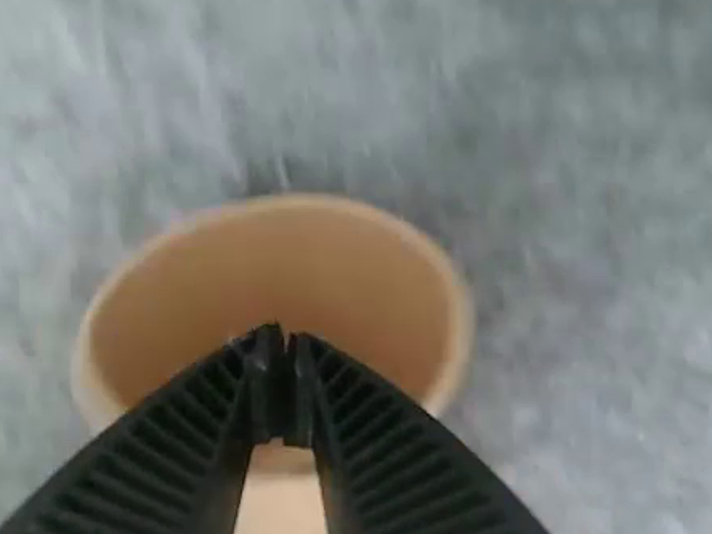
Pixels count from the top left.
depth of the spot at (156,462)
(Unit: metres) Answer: The distance between the lens and the spot at (156,462) is 0.095 metres.
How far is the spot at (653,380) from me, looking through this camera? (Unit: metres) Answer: In this image, the depth of the spot at (653,380) is roughly 0.201 metres.
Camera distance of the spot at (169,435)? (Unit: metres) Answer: Relative to the camera, the spot at (169,435) sits at a depth of 0.100 metres.
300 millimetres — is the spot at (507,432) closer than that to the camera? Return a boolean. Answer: True
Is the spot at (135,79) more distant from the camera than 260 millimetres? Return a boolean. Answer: False
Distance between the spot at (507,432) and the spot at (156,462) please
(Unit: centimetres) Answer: The real-world distance between the spot at (507,432) and the spot at (156,462) is approximately 13.7 centimetres.
